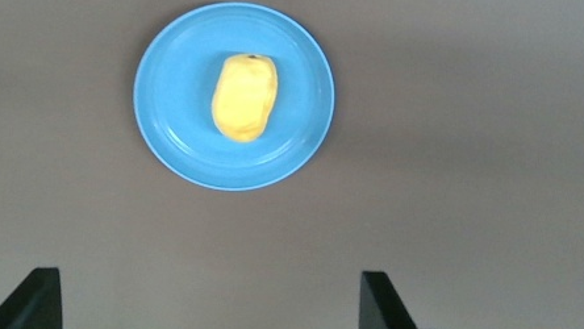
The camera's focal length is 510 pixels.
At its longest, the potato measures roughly 8 cm.
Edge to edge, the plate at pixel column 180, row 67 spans 20 cm.
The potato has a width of 5 cm.
